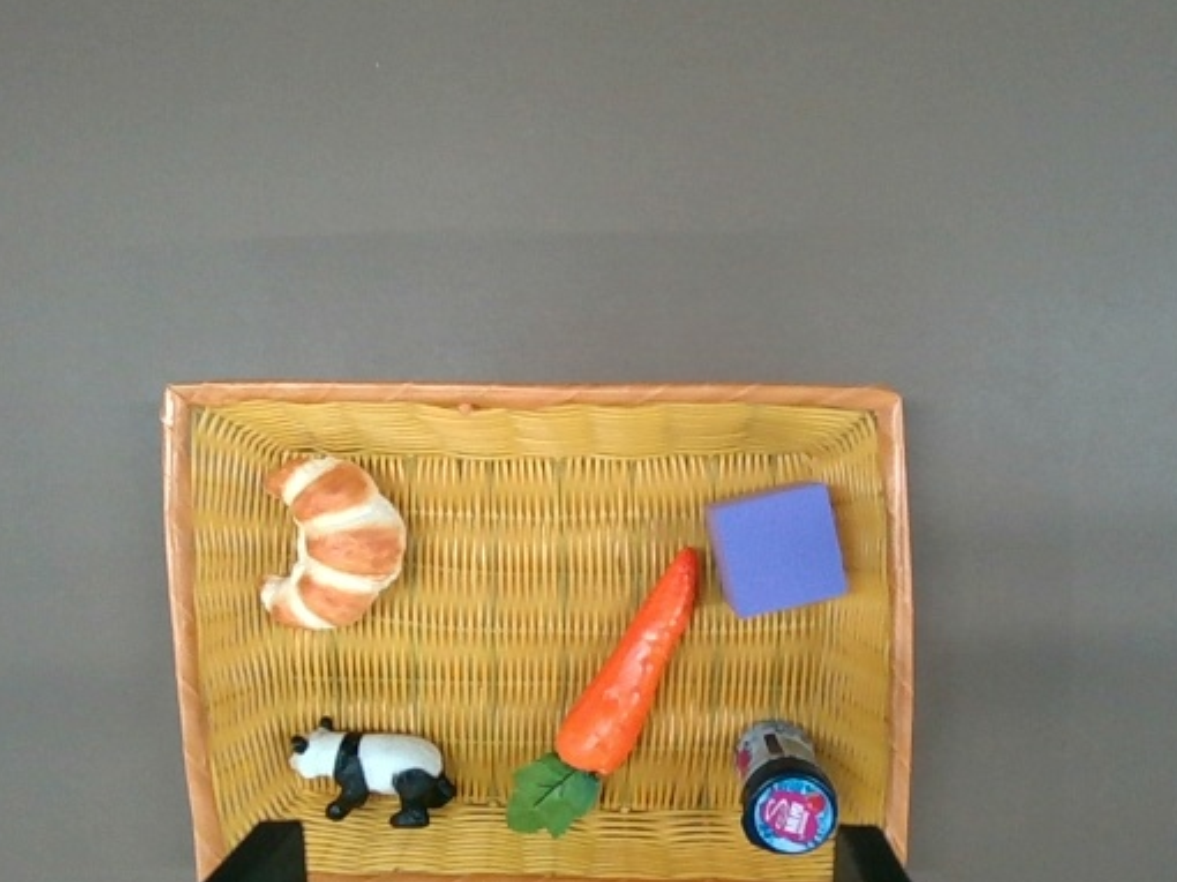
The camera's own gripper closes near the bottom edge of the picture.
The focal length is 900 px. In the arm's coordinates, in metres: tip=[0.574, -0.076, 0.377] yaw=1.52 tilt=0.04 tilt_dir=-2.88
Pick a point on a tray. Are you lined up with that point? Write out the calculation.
Tray: pixel (185, 622)
Going straight down, the gripper lands at: (618, 611)
Gap right in the picture ≈ -0.234 m
Gap up in the picture ≈ 0.005 m
Picture right, in the arm's axes = (cos(yaw), sin(yaw)) = (cos(1.52), sin(1.52)) = (0.051, 0.999)
Picture up, in the arm's axes = (-sin(yaw), cos(yaw)) = (-0.999, 0.051)
Move = gap right × picture right + gap up × picture up = -0.234 × (0.051, 0.999) + 0.005 × (-0.999, 0.051) = (-0.017, -0.234) m
Goal = tip + move = (0.574, -0.076) + (-0.017, -0.234) = (0.557, -0.310) m
Length of the move = √((-0.017)² + (-0.234)²) = 0.235 m
Lined up (within 0.02 m)? 0.235 ≥ 0.02, so no
